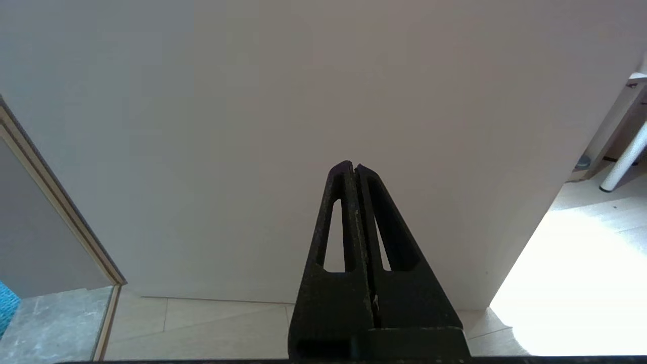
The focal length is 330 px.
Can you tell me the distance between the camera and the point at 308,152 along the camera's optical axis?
0.536m

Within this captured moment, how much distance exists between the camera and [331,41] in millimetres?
419

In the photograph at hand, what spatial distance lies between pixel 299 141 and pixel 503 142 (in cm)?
32.6

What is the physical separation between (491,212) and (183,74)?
57.8 centimetres

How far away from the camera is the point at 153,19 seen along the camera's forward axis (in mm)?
403

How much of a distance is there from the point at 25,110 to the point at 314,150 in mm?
439

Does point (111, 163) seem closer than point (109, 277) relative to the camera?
Yes

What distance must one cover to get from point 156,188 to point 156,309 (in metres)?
0.419

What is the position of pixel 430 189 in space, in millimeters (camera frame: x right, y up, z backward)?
(195, -1, -585)

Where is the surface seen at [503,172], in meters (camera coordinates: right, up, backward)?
(0.312, 0.029, -0.558)

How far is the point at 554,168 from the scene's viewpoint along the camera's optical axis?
1.810ft

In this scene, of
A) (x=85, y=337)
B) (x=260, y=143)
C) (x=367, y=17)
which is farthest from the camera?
(x=85, y=337)

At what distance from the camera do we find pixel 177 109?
0.487 metres

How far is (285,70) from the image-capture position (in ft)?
1.462

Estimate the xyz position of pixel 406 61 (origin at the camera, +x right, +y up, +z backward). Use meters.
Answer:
(0.113, 0.172, -0.436)

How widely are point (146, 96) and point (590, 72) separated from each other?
24.69 inches

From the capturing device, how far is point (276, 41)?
0.421 m

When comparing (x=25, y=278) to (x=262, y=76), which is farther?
(x=25, y=278)

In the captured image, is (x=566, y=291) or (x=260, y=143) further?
(x=566, y=291)

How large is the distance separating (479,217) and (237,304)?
622 mm

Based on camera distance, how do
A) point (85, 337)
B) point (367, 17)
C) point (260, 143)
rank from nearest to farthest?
point (367, 17), point (260, 143), point (85, 337)

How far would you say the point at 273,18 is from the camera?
40.2 centimetres

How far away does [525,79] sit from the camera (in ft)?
1.477
